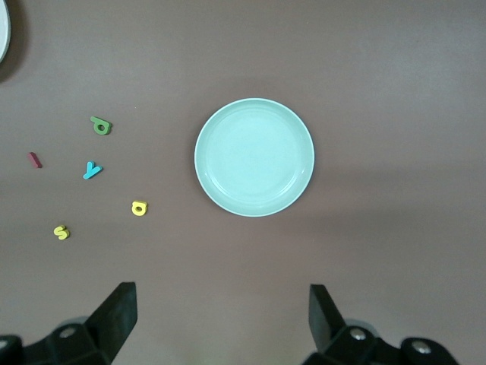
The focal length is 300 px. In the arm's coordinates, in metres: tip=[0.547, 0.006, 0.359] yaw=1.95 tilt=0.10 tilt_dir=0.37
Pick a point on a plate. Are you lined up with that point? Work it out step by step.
Plate: at (254, 155)
Where the gripper would land: (236, 174)
Offset right in the picture ≈ 0.030 m
Offset up in the picture ≈ 0.033 m
Picture right, in the arm's axes = (cos(yaw), sin(yaw)) = (cos(1.95), sin(1.95)) = (-0.370, 0.929)
Picture up, in the arm's axes = (-sin(yaw), cos(yaw)) = (-0.929, -0.370)
Move = offset right × picture right + offset up × picture up = 0.030 × (-0.370, 0.929) + 0.033 × (-0.929, -0.370) = (-0.042, 0.016) m
Goal = tip + move = (0.547, 0.006) + (-0.042, 0.016) = (0.505, 0.022) m
Distance to move = √((-0.042)² + 0.016²) = 0.045 m
Lined up (within 0.02 m)? 0.045 ≥ 0.02, so no
